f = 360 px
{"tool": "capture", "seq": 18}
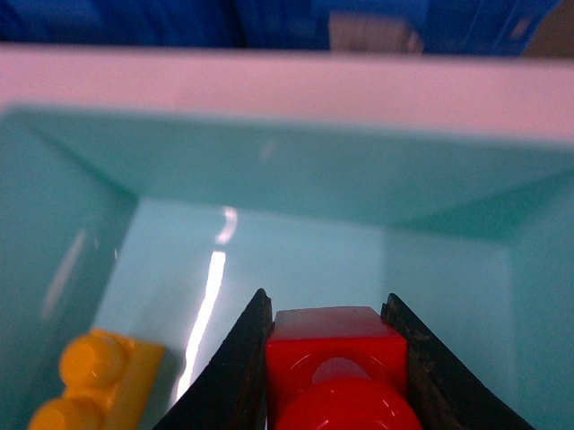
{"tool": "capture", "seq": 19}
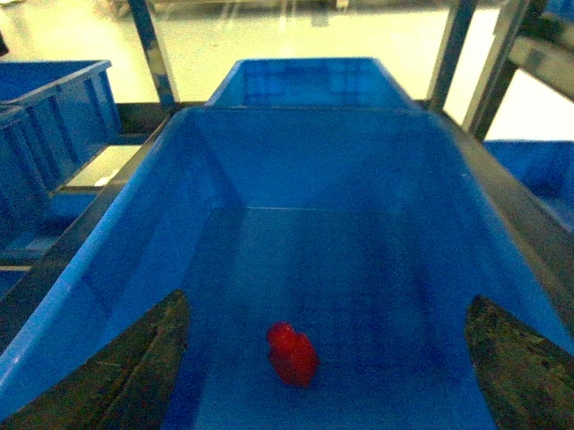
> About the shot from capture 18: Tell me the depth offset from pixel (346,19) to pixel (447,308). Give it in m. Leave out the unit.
-0.123
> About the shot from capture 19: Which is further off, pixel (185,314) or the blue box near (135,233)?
blue box near (135,233)
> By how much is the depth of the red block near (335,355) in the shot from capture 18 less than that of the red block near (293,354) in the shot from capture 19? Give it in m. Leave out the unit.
0.241
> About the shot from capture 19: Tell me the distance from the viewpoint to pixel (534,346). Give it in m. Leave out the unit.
0.079
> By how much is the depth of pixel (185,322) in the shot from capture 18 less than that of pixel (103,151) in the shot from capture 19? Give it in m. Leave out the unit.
0.677
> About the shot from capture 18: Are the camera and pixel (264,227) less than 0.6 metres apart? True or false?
True
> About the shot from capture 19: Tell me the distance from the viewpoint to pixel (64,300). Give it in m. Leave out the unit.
0.231
